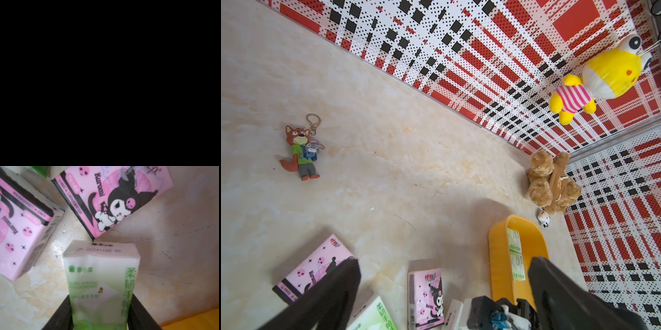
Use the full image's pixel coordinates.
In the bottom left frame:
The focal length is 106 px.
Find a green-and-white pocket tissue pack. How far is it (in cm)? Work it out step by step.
Location: (100, 273)
Opposite edges: (68, 288), (133, 288)
Size in the image = 133 − 68 = 65 px
True size ≈ 4.7 cm
Depth = focal length × true size / size in the image = 106 × 4.7 / 65 = 7.7 cm
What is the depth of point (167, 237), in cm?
11.2
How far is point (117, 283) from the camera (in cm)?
7.7
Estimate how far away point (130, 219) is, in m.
0.107
